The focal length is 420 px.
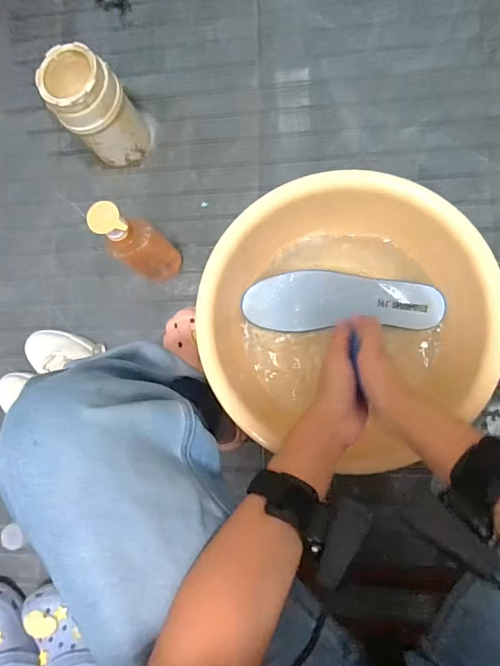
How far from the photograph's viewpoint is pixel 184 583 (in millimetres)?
301

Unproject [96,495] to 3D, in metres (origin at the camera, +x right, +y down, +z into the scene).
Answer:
(-0.105, 0.110, 0.288)

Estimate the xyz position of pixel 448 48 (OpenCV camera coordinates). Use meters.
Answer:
(0.347, -0.496, 0.739)

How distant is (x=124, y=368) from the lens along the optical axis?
409 mm

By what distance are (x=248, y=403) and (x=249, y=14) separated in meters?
0.738

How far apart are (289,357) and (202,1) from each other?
0.726m

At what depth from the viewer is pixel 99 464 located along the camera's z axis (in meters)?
0.295

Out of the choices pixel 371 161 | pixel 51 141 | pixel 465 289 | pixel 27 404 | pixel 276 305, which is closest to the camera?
pixel 27 404

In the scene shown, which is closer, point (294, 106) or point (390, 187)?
point (390, 187)

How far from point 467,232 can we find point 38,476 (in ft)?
1.461

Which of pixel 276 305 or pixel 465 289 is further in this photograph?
pixel 276 305

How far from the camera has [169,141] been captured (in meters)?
0.789

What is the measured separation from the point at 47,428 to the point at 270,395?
28.8cm

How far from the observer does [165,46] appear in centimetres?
80.5

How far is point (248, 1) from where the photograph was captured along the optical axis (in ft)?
2.603

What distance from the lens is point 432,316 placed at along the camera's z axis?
20.04 inches

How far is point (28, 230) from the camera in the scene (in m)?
0.805

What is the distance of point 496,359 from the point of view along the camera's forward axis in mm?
426

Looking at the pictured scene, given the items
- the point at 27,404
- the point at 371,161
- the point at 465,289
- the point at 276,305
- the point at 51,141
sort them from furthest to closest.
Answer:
1. the point at 51,141
2. the point at 371,161
3. the point at 276,305
4. the point at 465,289
5. the point at 27,404

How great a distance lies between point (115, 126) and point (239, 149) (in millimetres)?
215

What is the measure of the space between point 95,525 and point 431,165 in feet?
2.398

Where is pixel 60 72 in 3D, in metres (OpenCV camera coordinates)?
(-0.286, -0.393, 0.640)
